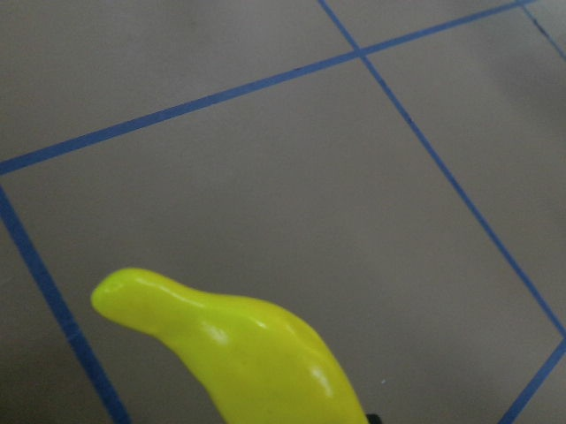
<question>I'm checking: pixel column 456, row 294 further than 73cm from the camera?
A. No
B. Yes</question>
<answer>A.</answer>
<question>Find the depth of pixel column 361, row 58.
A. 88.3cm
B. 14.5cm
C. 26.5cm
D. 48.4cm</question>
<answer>D.</answer>
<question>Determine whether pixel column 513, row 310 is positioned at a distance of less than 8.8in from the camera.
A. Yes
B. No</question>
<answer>B.</answer>
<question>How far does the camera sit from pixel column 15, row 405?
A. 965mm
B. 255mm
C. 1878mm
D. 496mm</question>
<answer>B.</answer>
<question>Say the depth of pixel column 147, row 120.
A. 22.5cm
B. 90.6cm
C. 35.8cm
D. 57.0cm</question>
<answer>C.</answer>
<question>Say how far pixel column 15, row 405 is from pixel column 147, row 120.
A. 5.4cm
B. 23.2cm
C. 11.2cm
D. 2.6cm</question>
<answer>B.</answer>
